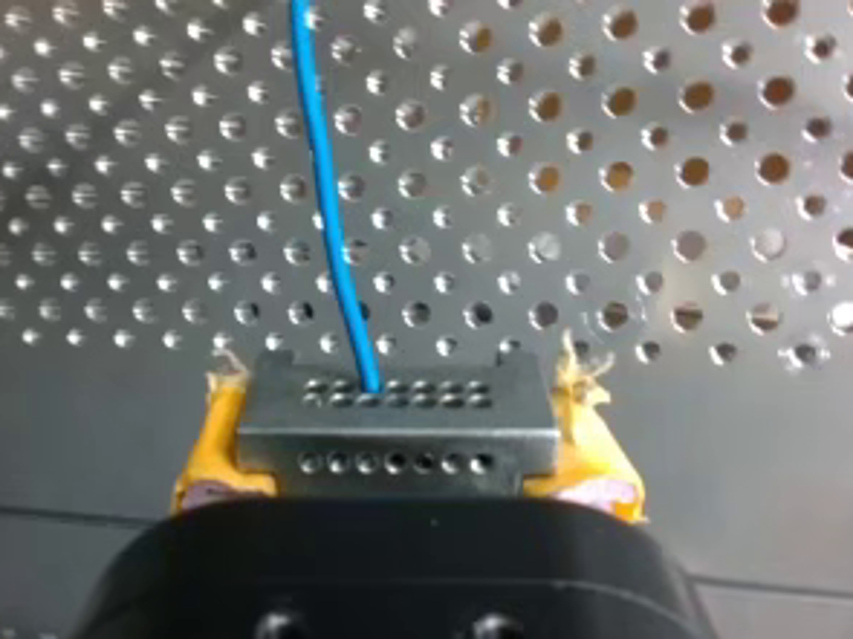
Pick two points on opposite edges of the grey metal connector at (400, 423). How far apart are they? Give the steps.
Actual size ≈ 4.2 cm
Opposite edges: (241, 423), (553, 423)
Apparent size = 553 - 241 = 312 px
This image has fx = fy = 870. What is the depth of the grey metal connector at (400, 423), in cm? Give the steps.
Depth = focal length × actual size / apparent size = 870 × 4.2 / 312 = 11.7 cm
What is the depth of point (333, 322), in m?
0.304
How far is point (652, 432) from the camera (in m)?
0.278
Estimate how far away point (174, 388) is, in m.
0.334
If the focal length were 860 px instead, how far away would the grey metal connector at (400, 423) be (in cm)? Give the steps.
Depth = focal length × actual size / apparent size = 860 × 4.2 / 312 = 11.6 cm
